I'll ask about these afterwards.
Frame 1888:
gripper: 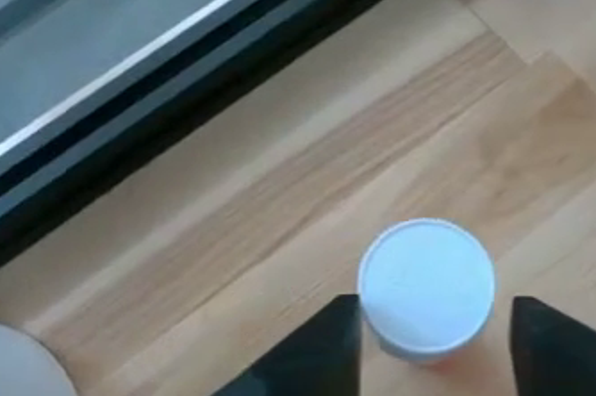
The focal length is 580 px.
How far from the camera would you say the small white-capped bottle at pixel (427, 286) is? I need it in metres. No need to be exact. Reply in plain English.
Roughly 0.09 m from the viewpoint.
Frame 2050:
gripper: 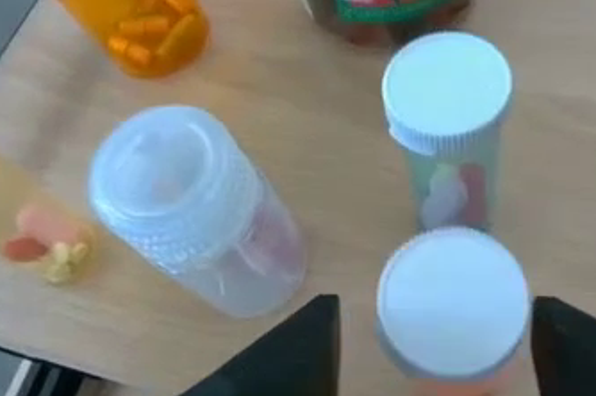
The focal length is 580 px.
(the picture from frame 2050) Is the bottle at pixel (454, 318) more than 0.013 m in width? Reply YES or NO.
YES
